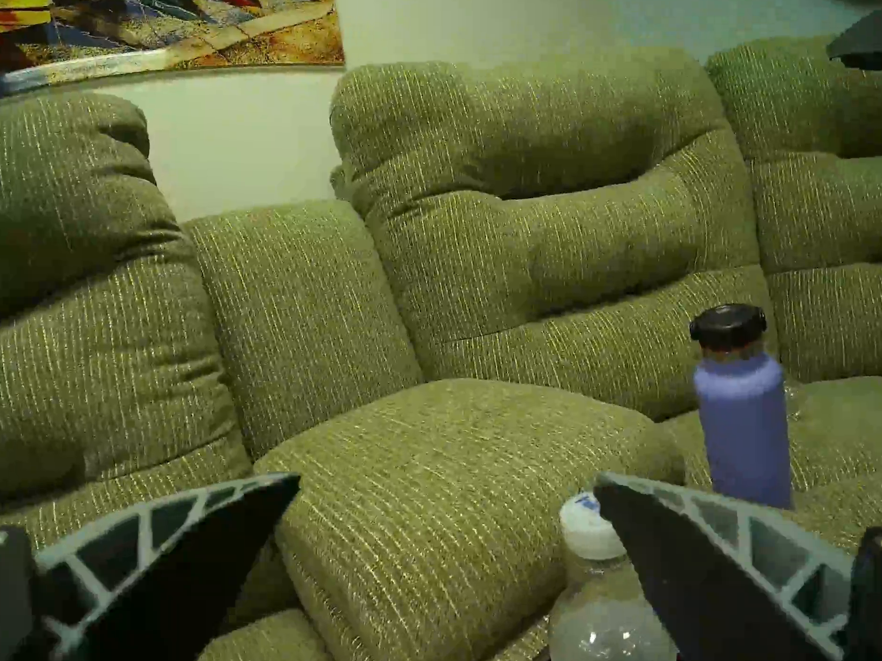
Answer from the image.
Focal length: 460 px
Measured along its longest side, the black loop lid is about 2.3 inches.
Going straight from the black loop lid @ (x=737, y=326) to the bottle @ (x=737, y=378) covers 1.7 inches.
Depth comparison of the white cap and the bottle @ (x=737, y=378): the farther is the bottle.
